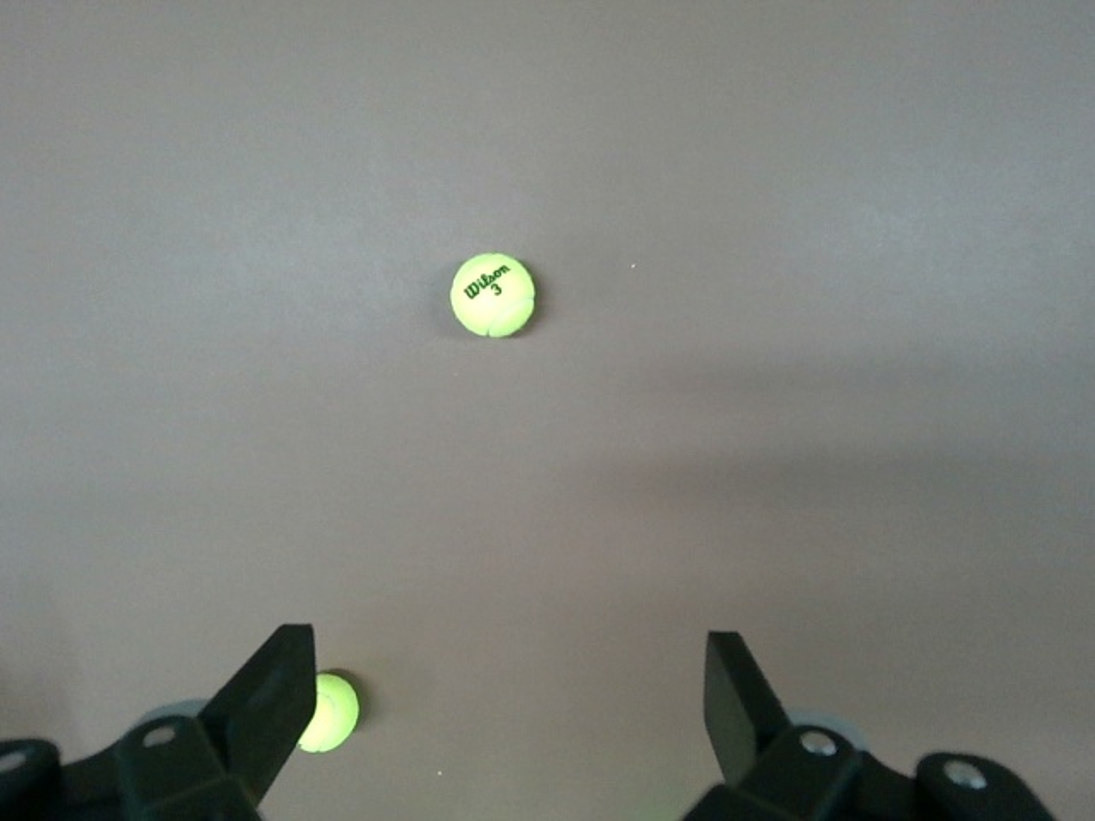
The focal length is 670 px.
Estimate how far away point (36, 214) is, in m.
0.582
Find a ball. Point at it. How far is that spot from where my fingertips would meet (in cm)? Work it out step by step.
Where the fingertips would meet: at (511, 668), depth ≈ 16.4 cm
Ball: at (491, 295), depth ≈ 52.5 cm
Ahead = object depth - fingertip depth = 52.5 - 16.4 = 36.1 cm
Right of the fingertips ≈ -3.8 cm
Down from the fingertips ≈ -15.9 cm
Total distance = √(ahead² + right² + down²) = √(36.1² + (-3.8)² + (-15.9)²) = 39.6 cm
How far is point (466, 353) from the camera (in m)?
0.596
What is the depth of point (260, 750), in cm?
12.5
